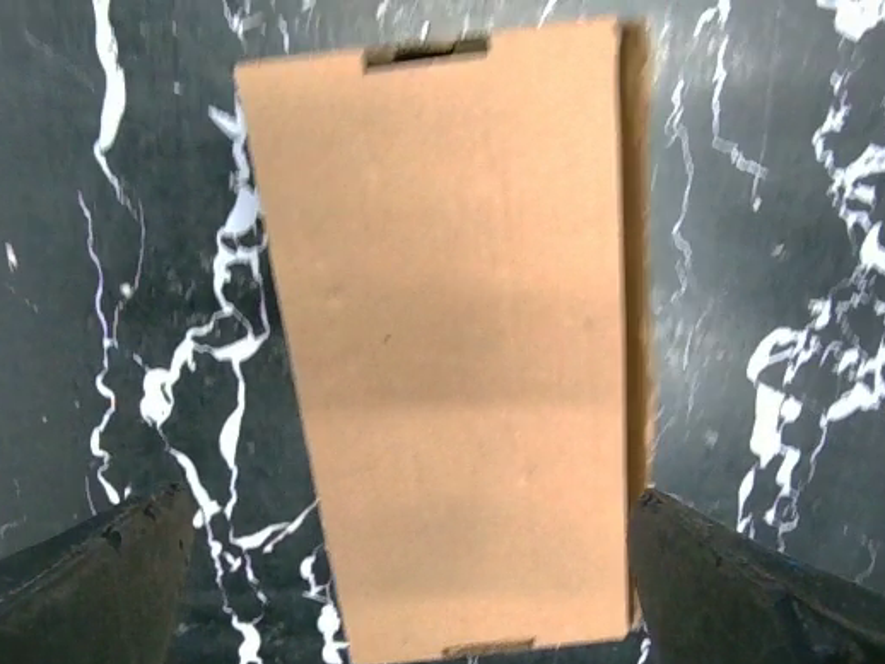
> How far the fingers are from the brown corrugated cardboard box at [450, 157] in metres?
0.088
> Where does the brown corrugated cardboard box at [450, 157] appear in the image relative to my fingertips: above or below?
above
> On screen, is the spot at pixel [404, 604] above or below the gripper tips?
below
